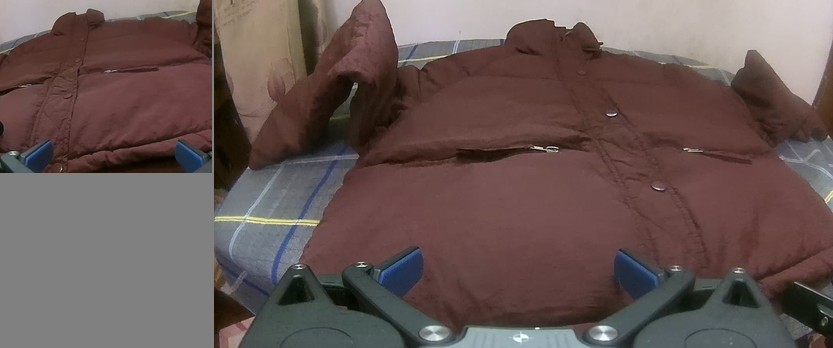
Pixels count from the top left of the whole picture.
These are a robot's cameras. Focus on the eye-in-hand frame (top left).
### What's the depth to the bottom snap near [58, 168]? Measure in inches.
approximately 7.4 inches

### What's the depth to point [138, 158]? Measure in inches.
approximately 7.0 inches

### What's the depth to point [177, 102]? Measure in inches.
approximately 8.5 inches

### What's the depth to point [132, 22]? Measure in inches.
approximately 20.9 inches

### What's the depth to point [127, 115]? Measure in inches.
approximately 8.6 inches

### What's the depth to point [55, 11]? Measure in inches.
approximately 26.9 inches

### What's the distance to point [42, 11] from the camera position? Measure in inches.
approximately 26.8 inches

